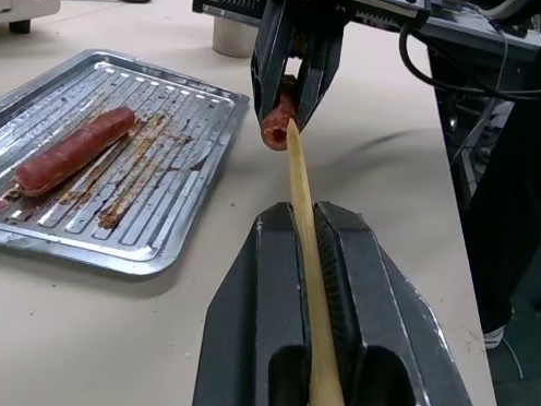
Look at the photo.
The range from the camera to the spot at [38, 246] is 178 millimetres.
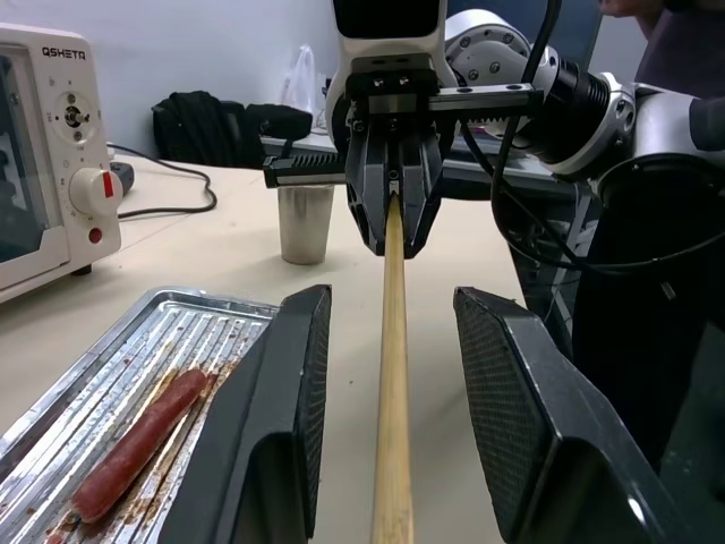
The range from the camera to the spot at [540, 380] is 63 millimetres.
